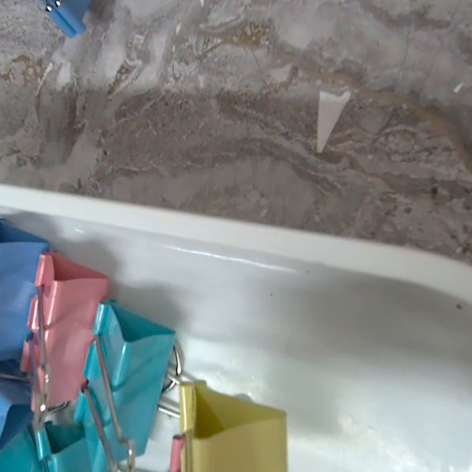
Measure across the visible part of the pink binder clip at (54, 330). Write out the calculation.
Real size ≈ 2.4 cm
Edges: (30, 325), (92, 340)
Size in the image = √((92 − 30)² + (340 − 325)²) = 64 px
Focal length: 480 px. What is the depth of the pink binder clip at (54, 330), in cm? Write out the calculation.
Distance = focal length × real size ÷ size in the image = 480 × 2.4 ÷ 64 = 18.0 cm
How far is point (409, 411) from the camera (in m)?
0.157
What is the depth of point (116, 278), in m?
0.198
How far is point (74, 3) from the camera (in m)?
0.180
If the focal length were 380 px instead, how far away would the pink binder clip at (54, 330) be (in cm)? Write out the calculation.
Distance = focal length × real size ÷ size in the image = 380 × 2.4 ÷ 64 = 14.2 cm
